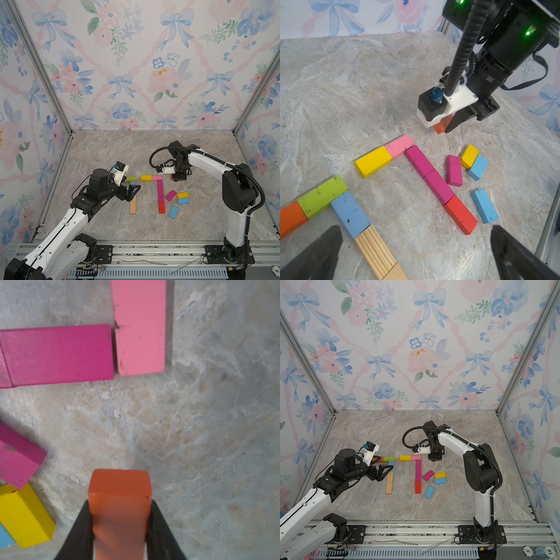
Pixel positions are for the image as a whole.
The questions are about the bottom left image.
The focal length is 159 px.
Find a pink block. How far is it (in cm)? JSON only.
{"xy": [139, 325], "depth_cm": 9.4}
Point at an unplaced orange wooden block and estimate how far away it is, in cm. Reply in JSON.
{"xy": [119, 485], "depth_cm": 7.6}
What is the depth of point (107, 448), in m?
0.14
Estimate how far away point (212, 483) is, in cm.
16.6
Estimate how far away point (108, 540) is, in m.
0.09
